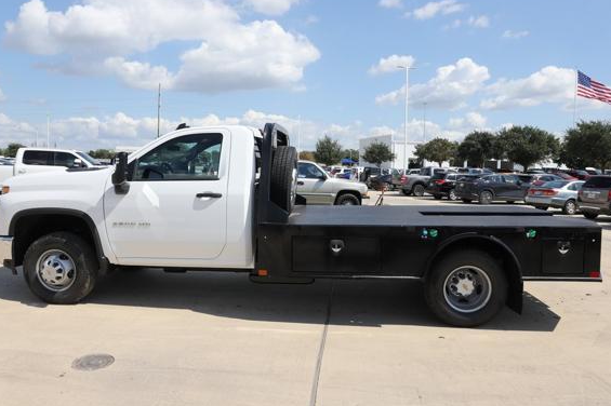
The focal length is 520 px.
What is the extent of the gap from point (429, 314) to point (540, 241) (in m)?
1.44

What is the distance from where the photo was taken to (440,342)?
4.99m

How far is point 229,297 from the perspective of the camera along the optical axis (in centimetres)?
643

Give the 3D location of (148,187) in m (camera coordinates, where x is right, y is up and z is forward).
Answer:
(-1.72, 0.17, 5.68)

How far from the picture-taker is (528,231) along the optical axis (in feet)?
17.2

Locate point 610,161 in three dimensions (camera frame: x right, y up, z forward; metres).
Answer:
(32.76, 4.47, 55.61)

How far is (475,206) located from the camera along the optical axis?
293 inches

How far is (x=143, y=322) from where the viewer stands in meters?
5.48

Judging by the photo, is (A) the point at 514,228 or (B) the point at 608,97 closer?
(A) the point at 514,228

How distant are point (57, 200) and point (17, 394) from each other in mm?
2548

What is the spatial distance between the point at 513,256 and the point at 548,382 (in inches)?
54.8

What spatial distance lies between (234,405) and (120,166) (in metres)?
2.96

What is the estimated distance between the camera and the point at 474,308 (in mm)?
5416

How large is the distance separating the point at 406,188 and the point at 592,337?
85.8 ft

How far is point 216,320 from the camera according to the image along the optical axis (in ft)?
18.3

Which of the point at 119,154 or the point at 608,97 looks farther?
the point at 608,97

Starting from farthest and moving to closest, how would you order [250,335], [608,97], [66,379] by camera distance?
[608,97] > [250,335] > [66,379]

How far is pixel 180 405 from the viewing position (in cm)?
366

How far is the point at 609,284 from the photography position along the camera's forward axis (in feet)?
24.9

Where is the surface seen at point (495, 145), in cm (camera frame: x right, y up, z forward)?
(2529, 769, 6877)

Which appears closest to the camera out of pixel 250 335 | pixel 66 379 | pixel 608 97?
pixel 66 379

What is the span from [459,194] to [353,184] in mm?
11089
